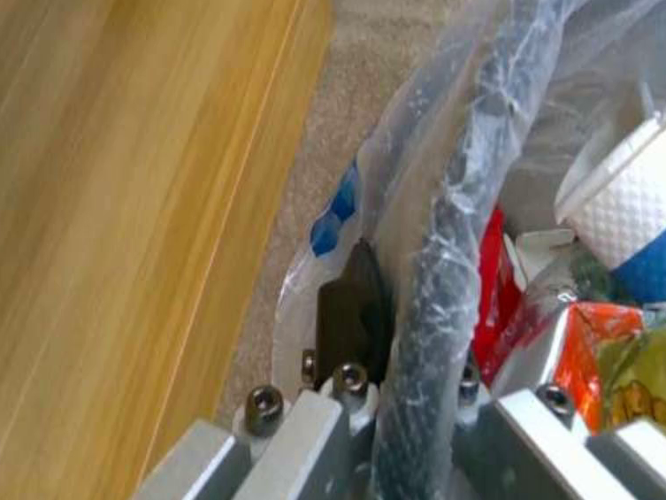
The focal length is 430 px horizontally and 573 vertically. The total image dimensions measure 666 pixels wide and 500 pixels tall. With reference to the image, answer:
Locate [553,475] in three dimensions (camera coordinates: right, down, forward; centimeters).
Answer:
(3.9, 3.0, 7.4)

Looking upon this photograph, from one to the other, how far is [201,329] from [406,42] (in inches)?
13.22

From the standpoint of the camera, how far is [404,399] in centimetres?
9.0

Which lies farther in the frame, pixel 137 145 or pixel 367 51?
pixel 367 51

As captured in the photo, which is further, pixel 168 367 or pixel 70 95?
pixel 70 95

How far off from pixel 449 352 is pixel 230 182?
312 mm

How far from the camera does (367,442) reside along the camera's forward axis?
0.319ft

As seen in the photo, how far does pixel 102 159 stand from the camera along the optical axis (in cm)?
39.9

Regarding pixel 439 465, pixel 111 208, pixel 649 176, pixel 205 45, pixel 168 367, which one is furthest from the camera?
pixel 205 45

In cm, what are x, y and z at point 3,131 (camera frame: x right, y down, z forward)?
(-32.9, -8.9, 43.3)

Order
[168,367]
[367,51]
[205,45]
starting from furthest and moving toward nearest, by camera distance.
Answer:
[367,51]
[205,45]
[168,367]

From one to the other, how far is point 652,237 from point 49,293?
0.407 metres

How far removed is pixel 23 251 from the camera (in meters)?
0.378

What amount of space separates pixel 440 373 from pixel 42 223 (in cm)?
41.1

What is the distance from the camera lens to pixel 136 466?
30.6cm

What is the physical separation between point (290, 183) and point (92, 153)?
0.622 ft

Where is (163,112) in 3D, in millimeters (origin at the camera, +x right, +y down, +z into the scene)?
(-158, -96, 407)

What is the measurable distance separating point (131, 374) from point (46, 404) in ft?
0.226

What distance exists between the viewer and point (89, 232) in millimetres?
374

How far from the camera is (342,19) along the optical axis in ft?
1.743

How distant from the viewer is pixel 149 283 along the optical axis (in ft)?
1.150

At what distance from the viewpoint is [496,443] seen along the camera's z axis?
3.55 inches

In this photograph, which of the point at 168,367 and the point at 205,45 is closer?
the point at 168,367
